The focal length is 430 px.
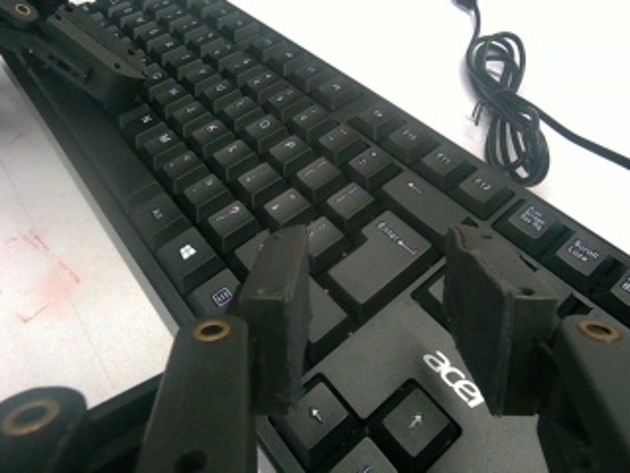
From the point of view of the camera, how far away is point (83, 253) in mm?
183

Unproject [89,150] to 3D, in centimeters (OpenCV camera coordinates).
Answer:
(-10.0, -3.8, 19.6)

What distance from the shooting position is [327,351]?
0.131 meters

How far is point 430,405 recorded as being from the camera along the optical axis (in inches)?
4.54

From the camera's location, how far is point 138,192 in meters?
0.175

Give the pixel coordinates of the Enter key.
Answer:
(380, 259)

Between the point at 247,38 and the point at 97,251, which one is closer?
the point at 97,251

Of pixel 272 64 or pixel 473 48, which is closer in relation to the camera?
pixel 272 64

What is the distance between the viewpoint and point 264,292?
0.243 ft

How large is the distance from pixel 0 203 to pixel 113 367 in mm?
110

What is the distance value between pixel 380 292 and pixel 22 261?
149 mm

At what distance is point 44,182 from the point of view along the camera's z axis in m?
0.211

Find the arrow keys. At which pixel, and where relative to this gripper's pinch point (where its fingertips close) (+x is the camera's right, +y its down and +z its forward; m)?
[416,420], offset (0.012, 0.043, 0.001)

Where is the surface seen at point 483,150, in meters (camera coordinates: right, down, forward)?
(0.081, -0.041, 0.201)

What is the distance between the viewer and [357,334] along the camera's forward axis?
132 mm

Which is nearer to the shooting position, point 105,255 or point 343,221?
point 343,221

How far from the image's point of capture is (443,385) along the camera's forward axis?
0.120m

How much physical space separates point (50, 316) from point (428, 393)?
0.459 feet

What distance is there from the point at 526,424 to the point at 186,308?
0.356ft
